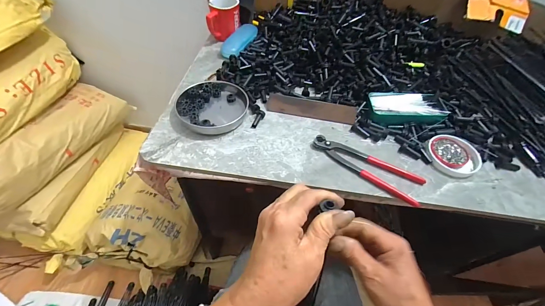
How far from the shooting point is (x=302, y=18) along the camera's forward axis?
0.715 meters

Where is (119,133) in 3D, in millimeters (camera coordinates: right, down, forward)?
(-777, -98, 1289)

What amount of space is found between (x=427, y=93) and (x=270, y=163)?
0.378m

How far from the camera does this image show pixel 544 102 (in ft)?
1.848

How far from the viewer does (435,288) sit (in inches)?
45.61

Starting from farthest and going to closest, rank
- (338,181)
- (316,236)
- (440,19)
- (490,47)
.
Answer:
(440,19) > (490,47) > (338,181) > (316,236)

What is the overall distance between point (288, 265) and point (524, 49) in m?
0.917

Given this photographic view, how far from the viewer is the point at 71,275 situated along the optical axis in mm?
1061

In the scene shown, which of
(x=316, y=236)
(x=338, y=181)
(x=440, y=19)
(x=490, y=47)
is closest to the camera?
(x=316, y=236)

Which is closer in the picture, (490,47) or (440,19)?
(490,47)

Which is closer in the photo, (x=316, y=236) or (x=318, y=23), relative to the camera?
(x=316, y=236)

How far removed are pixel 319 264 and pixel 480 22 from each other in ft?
2.827

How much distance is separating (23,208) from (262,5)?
1032 mm

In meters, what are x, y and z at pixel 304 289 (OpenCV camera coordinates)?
(0.026, 0.110, 0.204)

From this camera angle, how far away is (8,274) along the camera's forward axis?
1041 millimetres

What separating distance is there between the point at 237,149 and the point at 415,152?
13.20 inches

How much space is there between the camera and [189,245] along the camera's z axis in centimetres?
98.7

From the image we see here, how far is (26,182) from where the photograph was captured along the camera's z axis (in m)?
0.841

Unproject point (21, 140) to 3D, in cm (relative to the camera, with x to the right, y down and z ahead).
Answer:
(-81.6, -4.2, 82.5)

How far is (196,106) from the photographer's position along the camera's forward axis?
1.712ft

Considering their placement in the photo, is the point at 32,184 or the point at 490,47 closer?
the point at 490,47

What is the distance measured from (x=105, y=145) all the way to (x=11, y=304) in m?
0.687

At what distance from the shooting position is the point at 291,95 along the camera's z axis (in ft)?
1.857
